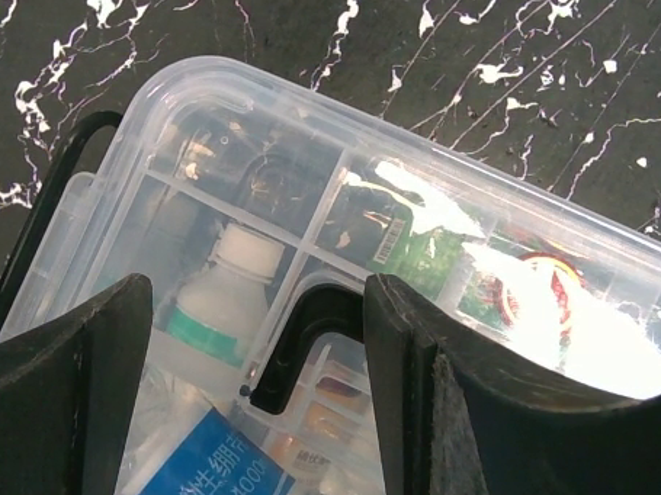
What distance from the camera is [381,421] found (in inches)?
5.01

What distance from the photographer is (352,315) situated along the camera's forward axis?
15.5 centimetres

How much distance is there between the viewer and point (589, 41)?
11.03 inches

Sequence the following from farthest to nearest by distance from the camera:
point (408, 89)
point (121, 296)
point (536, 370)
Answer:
point (408, 89), point (121, 296), point (536, 370)

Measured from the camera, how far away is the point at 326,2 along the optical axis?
287mm

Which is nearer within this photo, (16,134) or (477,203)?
(477,203)

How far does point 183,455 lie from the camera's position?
0.160 meters

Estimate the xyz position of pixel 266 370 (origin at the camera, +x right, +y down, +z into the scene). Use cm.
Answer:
(-1.8, 3.4, 15.7)

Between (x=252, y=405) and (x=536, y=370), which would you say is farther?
(x=252, y=405)

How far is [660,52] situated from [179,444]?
0.276 m

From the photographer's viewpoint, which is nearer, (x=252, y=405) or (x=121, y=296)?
(x=121, y=296)

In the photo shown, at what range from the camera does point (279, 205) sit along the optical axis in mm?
160

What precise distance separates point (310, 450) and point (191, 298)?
0.177 feet

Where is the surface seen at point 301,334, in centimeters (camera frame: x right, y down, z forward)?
(-0.8, 2.3, 15.6)

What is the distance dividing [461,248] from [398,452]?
0.062 meters

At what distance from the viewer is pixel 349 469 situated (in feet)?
0.524

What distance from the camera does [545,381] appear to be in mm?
78

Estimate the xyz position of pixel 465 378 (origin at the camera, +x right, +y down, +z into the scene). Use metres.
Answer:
(0.018, 0.017, 0.079)

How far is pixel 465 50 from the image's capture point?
0.929 feet

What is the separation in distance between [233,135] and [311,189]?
0.089 ft

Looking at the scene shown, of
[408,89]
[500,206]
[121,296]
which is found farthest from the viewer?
[408,89]

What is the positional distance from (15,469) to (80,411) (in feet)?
0.077

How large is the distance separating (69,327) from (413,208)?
0.306 ft
